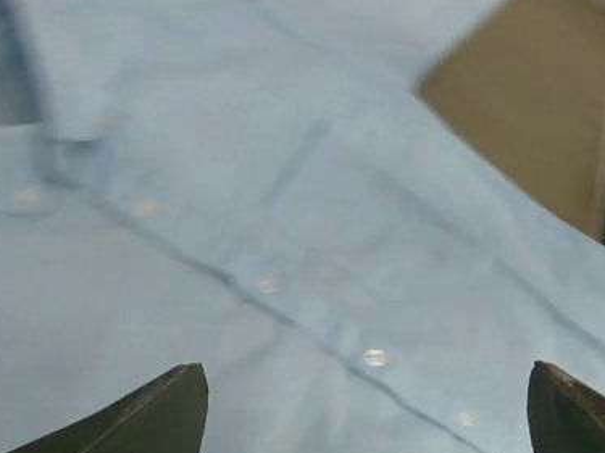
<question>From the jaws, how far left or right is the shirt at 168,171?</question>
<answer>I'd say 125 mm to the left.</answer>
<question>From the fingertips, how far forward (along the gripper axis) is the shirt at 168,171?</question>
<answer>The shirt at 168,171 is 240 mm ahead.</answer>
